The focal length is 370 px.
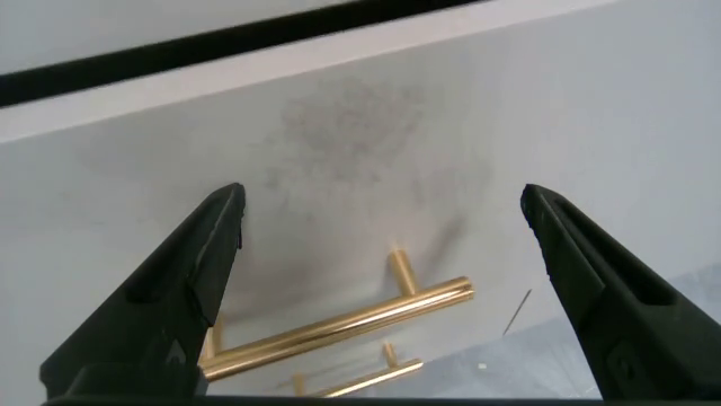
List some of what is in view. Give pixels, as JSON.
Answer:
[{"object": "brass drawer handle", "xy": [337, 327]}]

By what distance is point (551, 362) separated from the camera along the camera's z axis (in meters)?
0.56

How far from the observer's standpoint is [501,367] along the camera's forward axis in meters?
0.57

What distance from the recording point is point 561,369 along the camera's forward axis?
55.5 centimetres

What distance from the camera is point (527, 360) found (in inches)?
22.42
